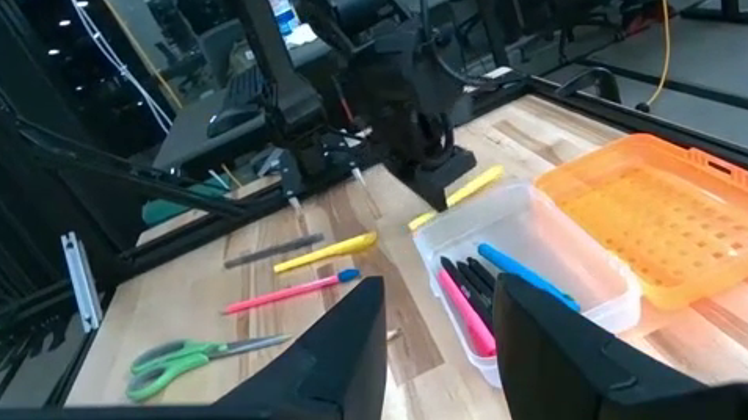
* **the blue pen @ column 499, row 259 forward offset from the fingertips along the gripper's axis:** 32.3 centimeters
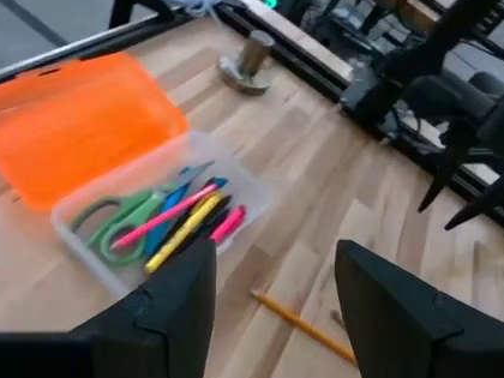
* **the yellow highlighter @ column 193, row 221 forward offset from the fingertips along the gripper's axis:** 28.5 centimeters
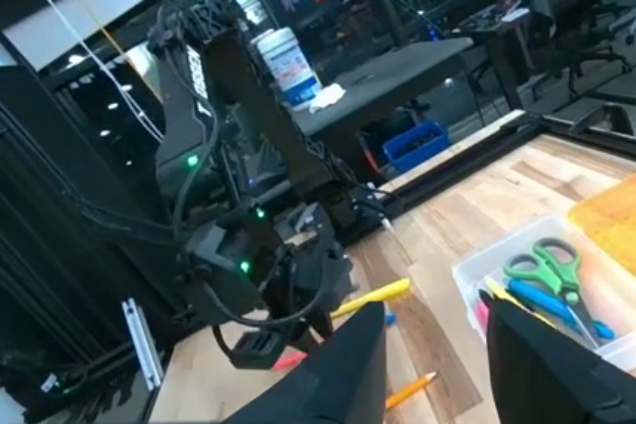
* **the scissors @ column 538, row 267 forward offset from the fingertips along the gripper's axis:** 34.5 centimeters
